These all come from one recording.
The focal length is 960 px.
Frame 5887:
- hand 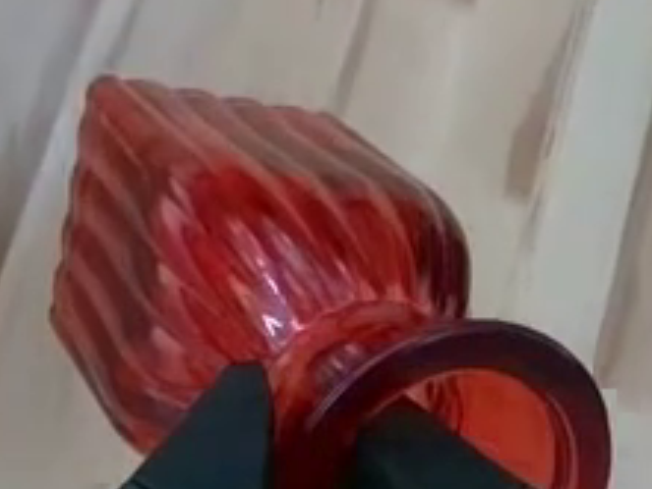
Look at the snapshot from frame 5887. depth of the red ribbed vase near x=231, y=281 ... 118 millimeters
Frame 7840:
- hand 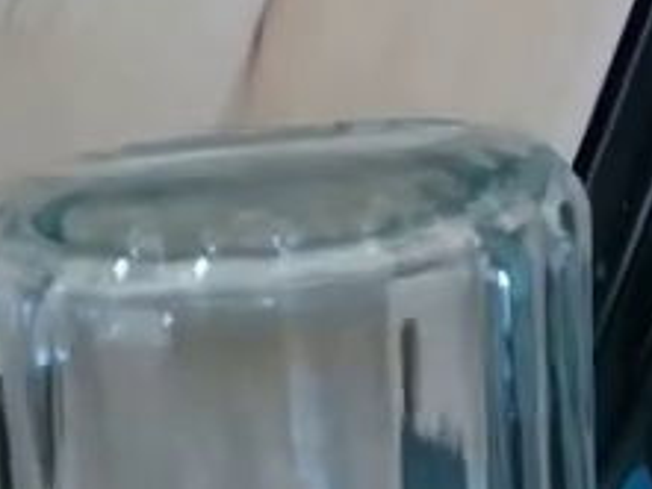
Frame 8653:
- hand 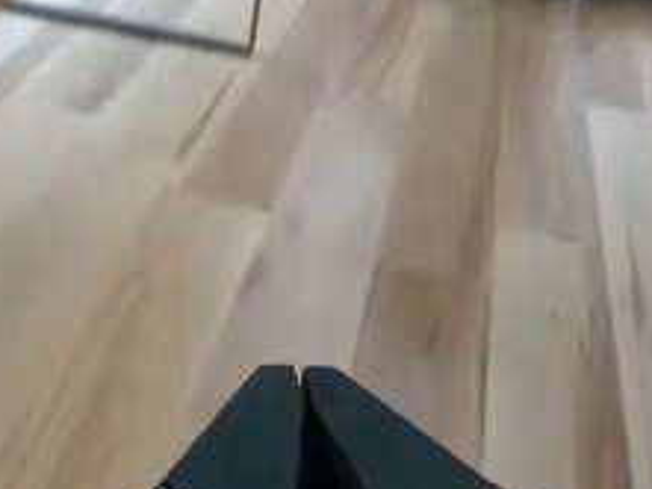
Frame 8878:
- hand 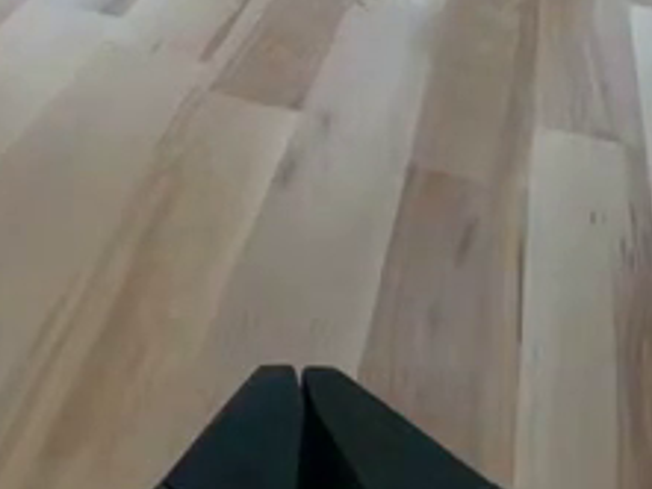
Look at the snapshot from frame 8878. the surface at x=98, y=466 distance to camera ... 228 millimeters
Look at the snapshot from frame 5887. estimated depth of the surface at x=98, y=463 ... 299 millimeters
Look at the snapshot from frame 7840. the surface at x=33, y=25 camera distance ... 116 millimeters
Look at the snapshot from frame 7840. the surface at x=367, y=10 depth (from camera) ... 131 millimeters
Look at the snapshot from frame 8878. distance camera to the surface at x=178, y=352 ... 261 millimeters
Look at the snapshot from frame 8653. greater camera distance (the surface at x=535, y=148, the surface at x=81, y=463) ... the surface at x=535, y=148
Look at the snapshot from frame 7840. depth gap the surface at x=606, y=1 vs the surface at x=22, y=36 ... 29 millimeters
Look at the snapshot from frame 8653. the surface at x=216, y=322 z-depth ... 318 millimeters
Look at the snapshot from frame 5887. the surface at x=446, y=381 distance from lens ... 101 millimeters
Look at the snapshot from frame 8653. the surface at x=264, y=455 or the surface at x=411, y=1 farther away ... the surface at x=411, y=1
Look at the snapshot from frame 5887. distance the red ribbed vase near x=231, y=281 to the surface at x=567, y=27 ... 310 millimeters
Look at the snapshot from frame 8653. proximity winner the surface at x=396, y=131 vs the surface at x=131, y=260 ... the surface at x=131, y=260
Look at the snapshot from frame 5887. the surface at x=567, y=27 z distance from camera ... 394 millimeters
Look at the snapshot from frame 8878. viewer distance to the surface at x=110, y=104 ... 354 millimeters
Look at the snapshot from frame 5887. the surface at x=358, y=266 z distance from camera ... 119 millimeters
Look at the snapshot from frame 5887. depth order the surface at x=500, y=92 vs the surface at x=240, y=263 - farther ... the surface at x=500, y=92
